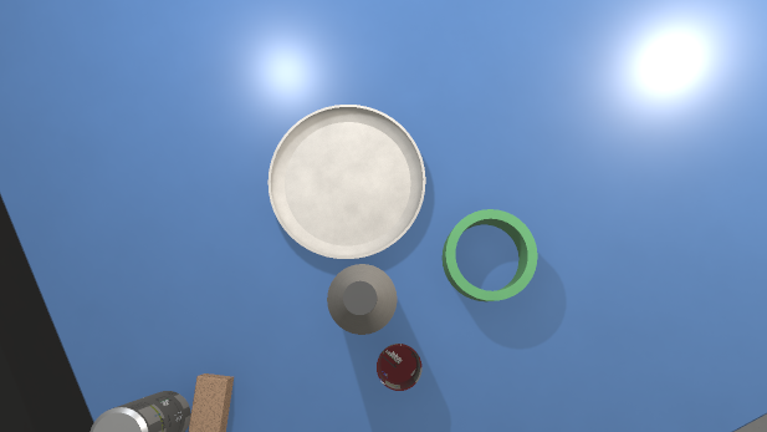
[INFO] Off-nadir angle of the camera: 8 degrees
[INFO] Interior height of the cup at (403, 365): 2 inches
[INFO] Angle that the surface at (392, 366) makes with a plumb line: 90 degrees
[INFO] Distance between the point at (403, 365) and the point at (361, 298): 7 inches
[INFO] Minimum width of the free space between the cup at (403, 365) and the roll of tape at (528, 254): 3 inches
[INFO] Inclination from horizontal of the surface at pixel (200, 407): 0 degrees
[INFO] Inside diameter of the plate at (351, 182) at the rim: 7 inches
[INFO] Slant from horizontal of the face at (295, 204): 1 degree
